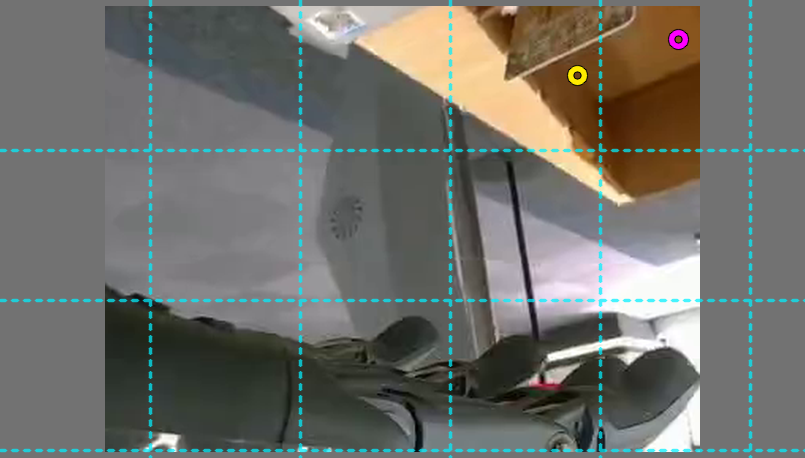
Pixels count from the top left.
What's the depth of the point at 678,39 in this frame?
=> It's roughly 33.5cm from the lens.
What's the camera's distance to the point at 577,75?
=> 35.7cm or so.
